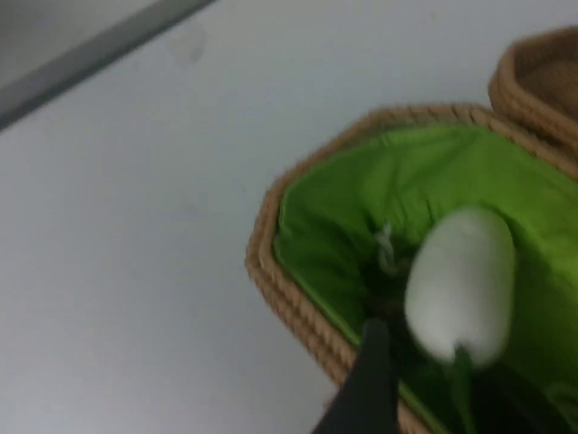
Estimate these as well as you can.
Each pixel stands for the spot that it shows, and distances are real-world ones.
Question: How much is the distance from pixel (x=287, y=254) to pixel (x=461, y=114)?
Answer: 126 millimetres

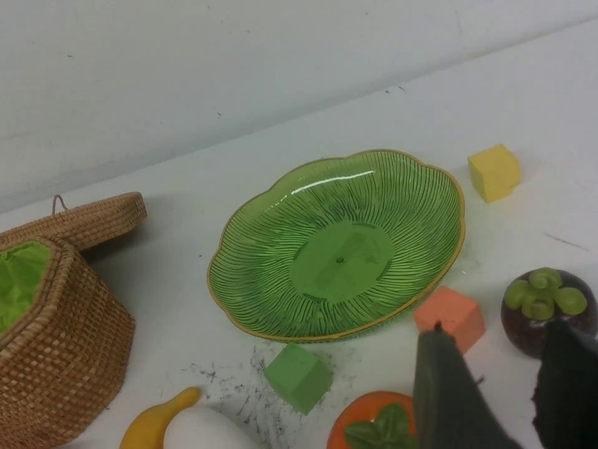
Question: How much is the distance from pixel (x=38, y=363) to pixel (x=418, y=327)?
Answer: 308 millimetres

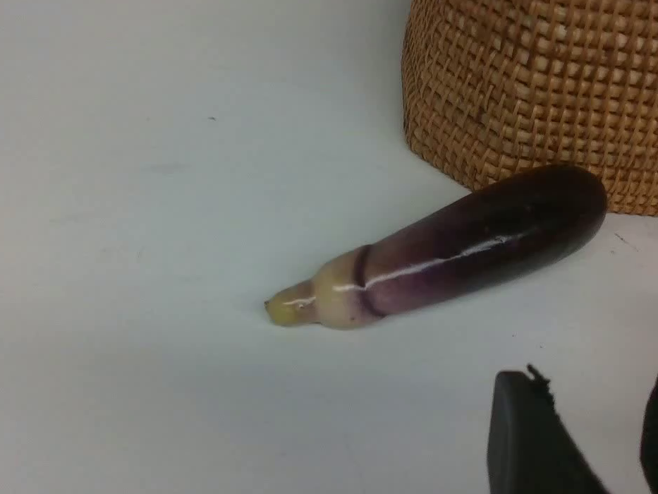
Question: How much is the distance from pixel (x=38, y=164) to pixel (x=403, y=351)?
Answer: 194 millimetres

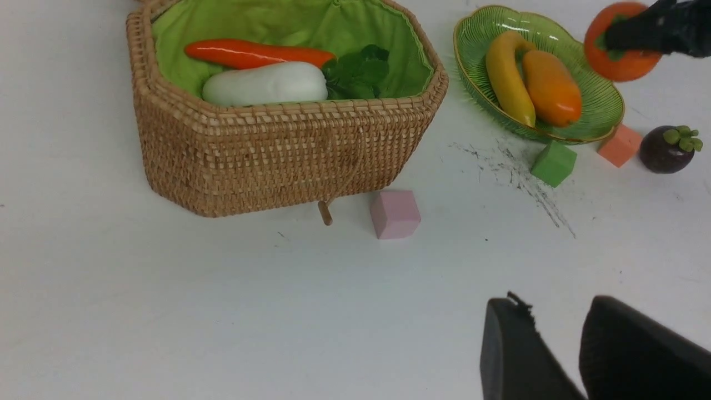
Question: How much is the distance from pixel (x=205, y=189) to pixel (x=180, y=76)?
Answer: 128 millimetres

